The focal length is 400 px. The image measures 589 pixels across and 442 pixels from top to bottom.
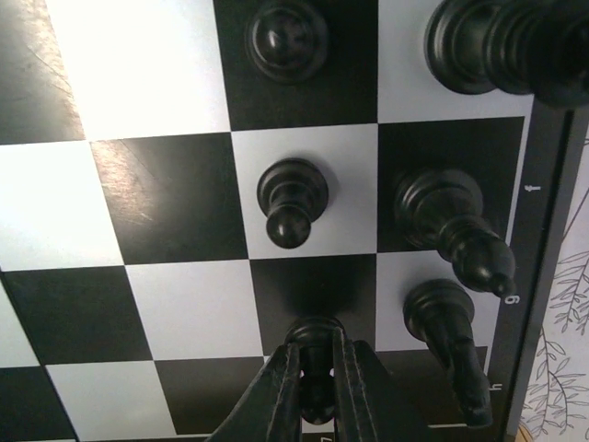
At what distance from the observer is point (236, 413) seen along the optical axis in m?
0.062

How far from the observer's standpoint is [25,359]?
11.6cm

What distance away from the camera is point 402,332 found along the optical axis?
106 mm

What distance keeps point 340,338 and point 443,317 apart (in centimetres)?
2.5

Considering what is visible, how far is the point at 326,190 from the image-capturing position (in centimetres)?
8.6

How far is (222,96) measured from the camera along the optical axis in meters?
0.083

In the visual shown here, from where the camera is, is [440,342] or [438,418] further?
[438,418]

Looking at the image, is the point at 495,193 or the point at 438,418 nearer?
the point at 495,193

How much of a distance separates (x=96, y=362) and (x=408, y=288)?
90mm

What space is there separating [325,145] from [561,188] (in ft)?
0.182

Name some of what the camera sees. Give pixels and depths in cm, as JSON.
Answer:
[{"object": "bishop", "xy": [453, 226], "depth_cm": 6.9}, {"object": "small black pawn", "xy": [315, 334], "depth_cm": 9.9}]

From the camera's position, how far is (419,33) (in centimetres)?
7.6

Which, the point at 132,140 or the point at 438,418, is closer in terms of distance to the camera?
the point at 132,140

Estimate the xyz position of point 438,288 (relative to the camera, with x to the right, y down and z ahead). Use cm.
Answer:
(3.6, 1.7, 9.6)

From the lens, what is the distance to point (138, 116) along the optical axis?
8.6cm

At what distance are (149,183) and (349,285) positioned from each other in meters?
0.054

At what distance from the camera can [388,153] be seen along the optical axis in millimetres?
86

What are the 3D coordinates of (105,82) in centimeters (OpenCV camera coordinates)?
(-3.9, -2.8, 8.3)
